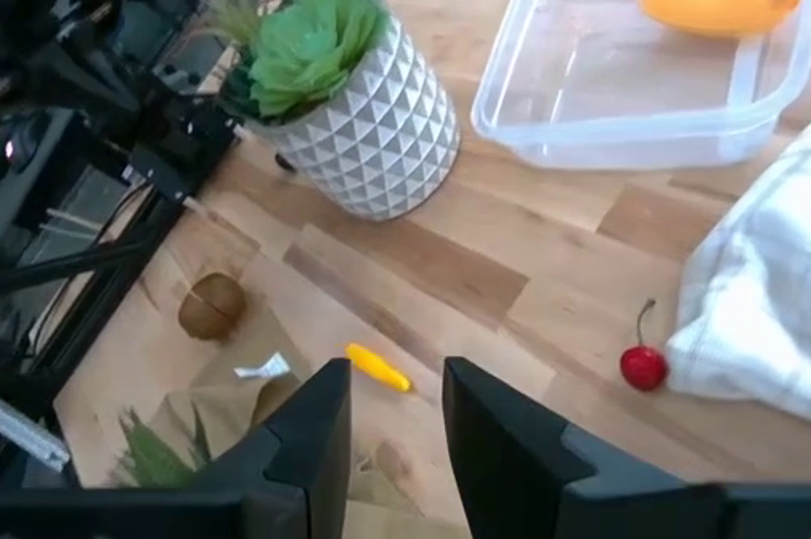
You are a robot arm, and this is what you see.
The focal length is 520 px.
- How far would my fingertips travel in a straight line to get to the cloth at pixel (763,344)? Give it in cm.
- 20.4 cm
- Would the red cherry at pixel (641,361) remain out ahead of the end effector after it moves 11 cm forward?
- yes
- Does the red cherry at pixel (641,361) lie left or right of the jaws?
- right
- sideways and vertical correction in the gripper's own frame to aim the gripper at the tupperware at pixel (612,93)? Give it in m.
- 0.169 m to the right; 0.057 m up
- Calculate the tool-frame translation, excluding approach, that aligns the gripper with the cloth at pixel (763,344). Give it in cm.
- 16.8 cm to the right; 4.6 cm down
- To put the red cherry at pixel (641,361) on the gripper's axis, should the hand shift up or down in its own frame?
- down
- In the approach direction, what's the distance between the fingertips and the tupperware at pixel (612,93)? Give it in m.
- 0.289 m
